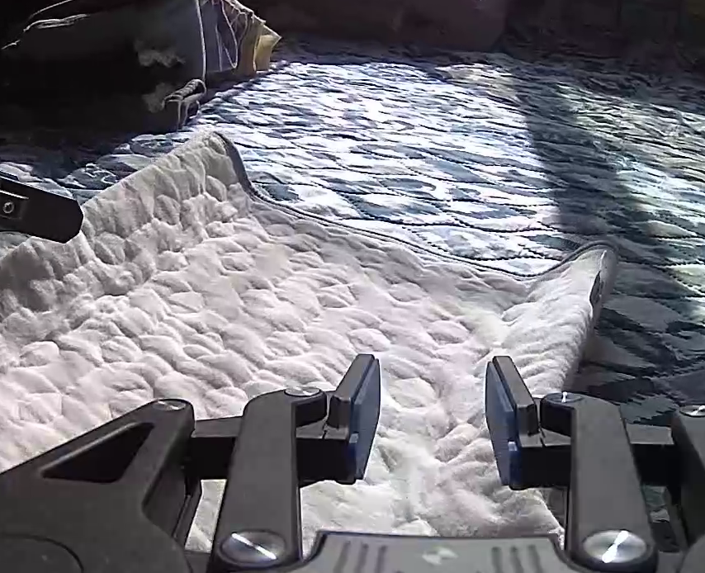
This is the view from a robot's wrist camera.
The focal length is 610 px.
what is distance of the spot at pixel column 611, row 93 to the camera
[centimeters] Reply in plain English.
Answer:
I'd say 101.2 centimeters.
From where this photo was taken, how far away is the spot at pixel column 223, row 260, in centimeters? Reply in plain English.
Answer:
Looks like 33.4 centimeters.
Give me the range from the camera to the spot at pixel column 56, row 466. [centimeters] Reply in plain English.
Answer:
The depth is 7.5 centimeters.
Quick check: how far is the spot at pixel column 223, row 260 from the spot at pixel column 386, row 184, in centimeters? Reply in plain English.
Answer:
Just about 18.6 centimeters.
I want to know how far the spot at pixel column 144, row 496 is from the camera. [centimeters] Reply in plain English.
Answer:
Roughly 6.9 centimeters.
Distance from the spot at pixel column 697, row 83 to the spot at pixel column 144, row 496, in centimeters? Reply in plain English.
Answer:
Approximately 146.5 centimeters.
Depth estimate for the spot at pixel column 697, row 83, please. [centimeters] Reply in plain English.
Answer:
Depth: 119.2 centimeters.
